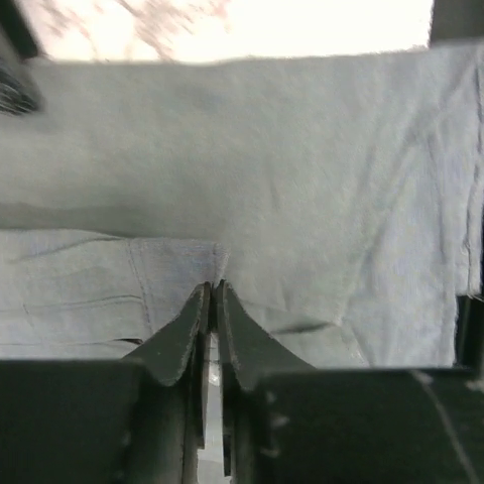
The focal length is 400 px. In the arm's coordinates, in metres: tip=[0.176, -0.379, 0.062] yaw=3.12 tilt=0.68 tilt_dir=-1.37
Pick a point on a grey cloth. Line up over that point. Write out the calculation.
Grey cloth: at (334, 170)
Going straight down, the gripper lands at: (230, 261)
Gap right in the picture ≈ 0.047 m
Gap up in the picture ≈ 0.043 m
Picture right, in the arm's axes = (cos(yaw), sin(yaw)) = (cos(3.12), sin(3.12)) = (-1.000, 0.022)
Picture up, in the arm's axes = (-sin(yaw), cos(yaw)) = (-0.022, -1.000)
Move = gap right × picture right + gap up × picture up = 0.047 × (-1.000, 0.022) + 0.043 × (-0.022, -1.000) = (-0.048, -0.042) m
New position = tip + move = (0.176, -0.379) + (-0.048, -0.042) = (0.128, -0.421) m
Distance to move = √((-0.048)² + (-0.042)²) = 0.064 m
Lined up before moving (within 0.02 m)? 0.064 ≥ 0.02, so no
